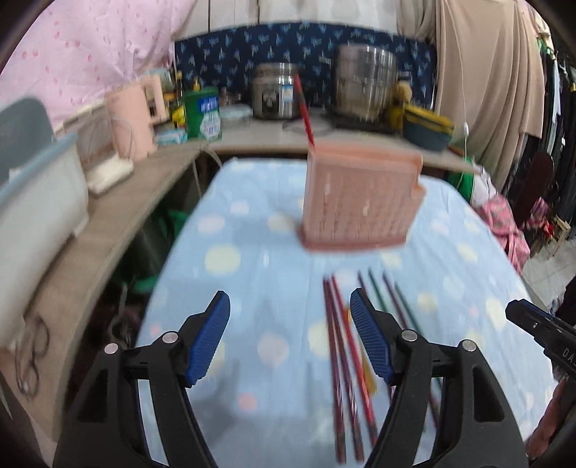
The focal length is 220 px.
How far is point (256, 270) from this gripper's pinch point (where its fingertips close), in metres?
0.173

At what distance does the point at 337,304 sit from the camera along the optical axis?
0.262 meters

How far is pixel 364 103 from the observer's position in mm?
714

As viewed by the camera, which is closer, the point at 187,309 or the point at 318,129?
the point at 187,309

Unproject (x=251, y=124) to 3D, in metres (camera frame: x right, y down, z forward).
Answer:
(-0.156, -0.459, 0.841)

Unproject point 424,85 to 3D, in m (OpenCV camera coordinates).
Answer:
(0.722, -0.786, 0.808)

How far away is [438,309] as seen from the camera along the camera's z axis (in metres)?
0.249

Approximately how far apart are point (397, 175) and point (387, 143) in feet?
1.951

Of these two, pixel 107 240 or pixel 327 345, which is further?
pixel 107 240

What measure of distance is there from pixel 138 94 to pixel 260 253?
0.577 meters

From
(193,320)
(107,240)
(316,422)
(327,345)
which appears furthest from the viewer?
(107,240)

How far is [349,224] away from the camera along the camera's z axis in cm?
29.6

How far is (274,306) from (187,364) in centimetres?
20.2

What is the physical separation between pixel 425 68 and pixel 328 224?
1199 mm

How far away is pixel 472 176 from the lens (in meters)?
0.752

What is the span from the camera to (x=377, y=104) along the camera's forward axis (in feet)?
2.350

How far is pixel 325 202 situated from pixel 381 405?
0.248 metres

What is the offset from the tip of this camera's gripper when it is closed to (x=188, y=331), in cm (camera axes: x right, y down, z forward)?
(-4.1, 0.6, -5.2)

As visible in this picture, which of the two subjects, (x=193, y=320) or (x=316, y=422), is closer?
(x=193, y=320)

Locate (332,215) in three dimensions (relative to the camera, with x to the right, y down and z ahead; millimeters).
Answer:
(57, -23, 285)

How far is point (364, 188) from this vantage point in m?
0.257

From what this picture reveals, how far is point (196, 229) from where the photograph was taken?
353 mm

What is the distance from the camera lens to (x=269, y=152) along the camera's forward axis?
2.100 feet

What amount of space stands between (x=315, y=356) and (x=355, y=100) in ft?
2.794

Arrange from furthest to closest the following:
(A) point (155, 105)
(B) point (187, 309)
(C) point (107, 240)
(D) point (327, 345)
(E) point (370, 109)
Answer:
(E) point (370, 109) > (A) point (155, 105) > (C) point (107, 240) > (B) point (187, 309) > (D) point (327, 345)

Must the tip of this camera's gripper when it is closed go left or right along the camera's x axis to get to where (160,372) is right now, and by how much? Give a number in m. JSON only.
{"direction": "left", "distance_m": 0.042}

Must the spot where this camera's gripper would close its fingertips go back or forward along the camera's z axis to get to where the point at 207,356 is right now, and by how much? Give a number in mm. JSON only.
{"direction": "back", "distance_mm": 51}
